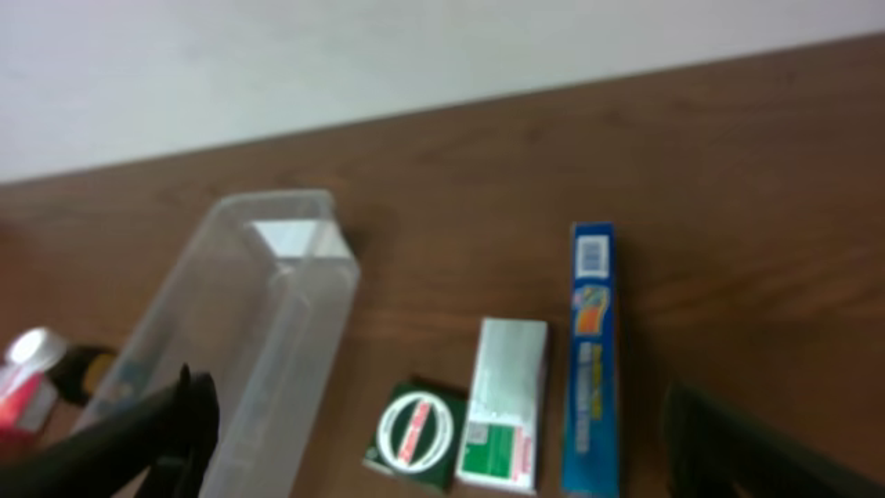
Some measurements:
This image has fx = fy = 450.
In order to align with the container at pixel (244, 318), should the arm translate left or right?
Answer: Left!
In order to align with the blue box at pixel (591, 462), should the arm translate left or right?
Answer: Right!
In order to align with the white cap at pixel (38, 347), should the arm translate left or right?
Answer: Left!
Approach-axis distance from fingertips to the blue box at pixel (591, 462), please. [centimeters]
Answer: 8.2 centimeters or so.
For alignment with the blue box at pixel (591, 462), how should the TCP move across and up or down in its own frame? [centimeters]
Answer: Go 7.3 centimeters right and 11.3 centimeters down.
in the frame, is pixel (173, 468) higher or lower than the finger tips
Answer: Pixel (173, 468) is lower in the frame.
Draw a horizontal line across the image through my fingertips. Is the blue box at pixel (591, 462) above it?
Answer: No.
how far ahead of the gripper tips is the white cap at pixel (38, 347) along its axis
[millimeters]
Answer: Close to 215 millimeters.
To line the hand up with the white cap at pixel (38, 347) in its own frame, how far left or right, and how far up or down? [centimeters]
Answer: Shift 32.1 centimeters left and 14.9 centimeters down.
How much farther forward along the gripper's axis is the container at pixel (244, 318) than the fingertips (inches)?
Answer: Around 12.2 inches forward.
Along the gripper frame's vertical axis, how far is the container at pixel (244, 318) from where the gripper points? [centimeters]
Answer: Move the gripper 18.4 centimeters down.
